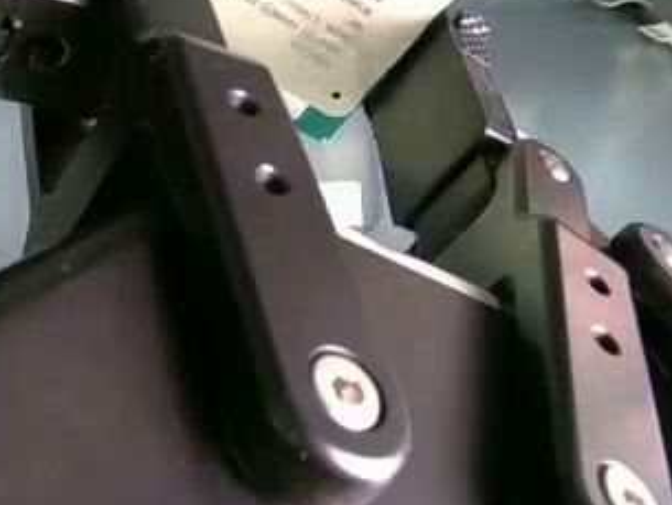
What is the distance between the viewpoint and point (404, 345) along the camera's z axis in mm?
89

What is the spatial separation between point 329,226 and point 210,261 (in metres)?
0.014

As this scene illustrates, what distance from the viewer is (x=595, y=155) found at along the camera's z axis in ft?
0.821

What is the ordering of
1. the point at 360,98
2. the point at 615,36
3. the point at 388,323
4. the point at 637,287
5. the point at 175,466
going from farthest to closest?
1. the point at 615,36
2. the point at 360,98
3. the point at 637,287
4. the point at 388,323
5. the point at 175,466

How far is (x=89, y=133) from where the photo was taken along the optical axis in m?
0.103

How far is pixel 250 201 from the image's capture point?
7.9 centimetres

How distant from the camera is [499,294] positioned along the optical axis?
0.110 meters

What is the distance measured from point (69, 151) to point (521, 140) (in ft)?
0.218

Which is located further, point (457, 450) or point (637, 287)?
point (637, 287)

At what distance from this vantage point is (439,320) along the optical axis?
3.76 inches

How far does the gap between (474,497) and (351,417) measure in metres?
0.019

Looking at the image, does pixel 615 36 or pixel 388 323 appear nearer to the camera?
pixel 388 323

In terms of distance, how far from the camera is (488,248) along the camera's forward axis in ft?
0.389

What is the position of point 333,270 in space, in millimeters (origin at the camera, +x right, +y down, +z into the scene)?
(0, 1, 80)

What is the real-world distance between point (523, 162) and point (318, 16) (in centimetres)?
4.6

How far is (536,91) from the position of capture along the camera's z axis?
269 millimetres

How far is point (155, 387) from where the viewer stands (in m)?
0.068

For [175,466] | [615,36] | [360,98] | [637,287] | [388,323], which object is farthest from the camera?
[615,36]

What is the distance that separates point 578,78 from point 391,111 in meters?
0.137

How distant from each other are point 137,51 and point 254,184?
0.026 m

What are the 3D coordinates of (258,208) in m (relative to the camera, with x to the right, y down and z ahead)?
(-0.007, -0.004, 0.079)

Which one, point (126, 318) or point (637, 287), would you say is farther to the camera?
point (637, 287)

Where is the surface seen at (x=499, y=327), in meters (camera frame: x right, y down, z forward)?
(0.018, 0.008, 0.101)
